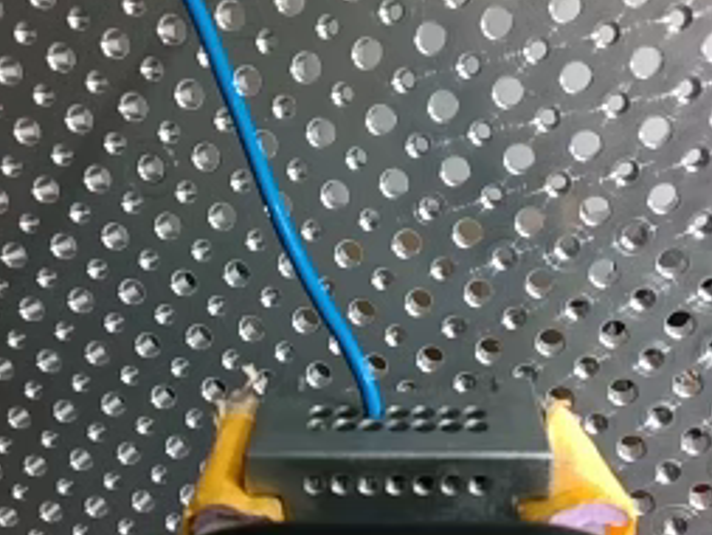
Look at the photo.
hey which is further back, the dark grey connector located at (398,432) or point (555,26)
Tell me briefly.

I think point (555,26).

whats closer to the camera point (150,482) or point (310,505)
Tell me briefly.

Point (310,505) is the nearer one.

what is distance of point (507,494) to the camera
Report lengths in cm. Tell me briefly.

Its depth is about 10.8 cm.

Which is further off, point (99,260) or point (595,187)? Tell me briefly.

Point (99,260) is the more distant one.

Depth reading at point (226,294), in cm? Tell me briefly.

29.3 cm from the camera.

